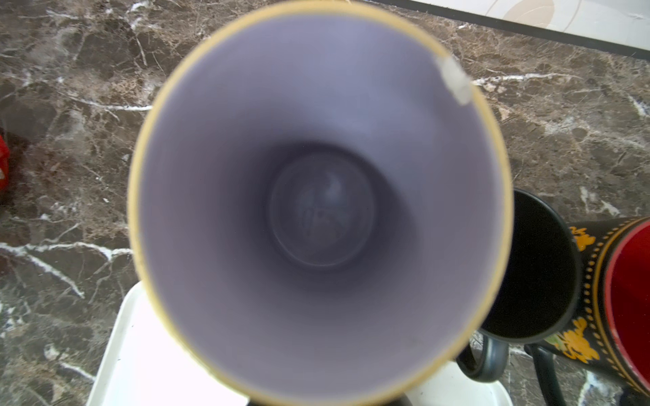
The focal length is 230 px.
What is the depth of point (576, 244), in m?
0.142
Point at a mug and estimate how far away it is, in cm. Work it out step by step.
Location: (533, 306)
Endpoints: (501, 374), (557, 213)
Size in pixels = √((557 − 501)² + (374 − 213)²) = 170 px
Real size ≈ 10.3 cm
Depth = focal length × real size / size in pixels = 230 × 10.3 / 170 = 13.9 cm
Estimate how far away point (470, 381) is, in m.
0.216
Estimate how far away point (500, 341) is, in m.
0.137
